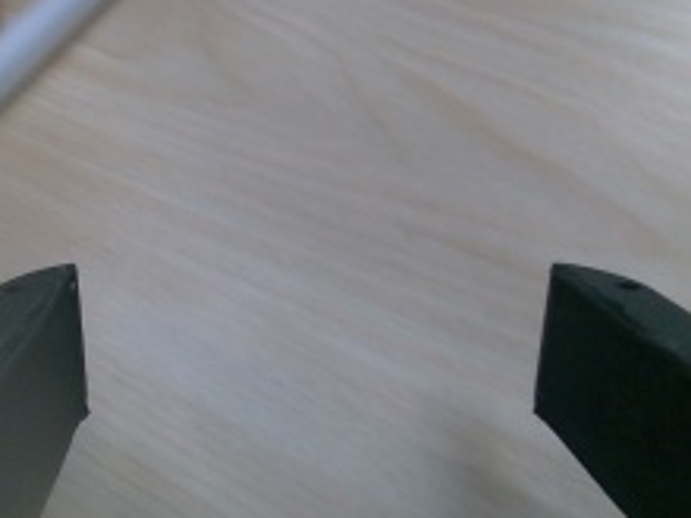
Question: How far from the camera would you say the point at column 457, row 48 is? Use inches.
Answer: 6.9 in from the camera.

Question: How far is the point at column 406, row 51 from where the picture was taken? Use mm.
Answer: It's roughly 174 mm from the lens.

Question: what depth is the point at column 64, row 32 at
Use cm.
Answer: Approximately 16.7 cm.

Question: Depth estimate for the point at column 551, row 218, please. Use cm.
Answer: 15.3 cm.

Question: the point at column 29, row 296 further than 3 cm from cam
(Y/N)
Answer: Y

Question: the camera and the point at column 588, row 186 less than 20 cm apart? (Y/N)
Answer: Y

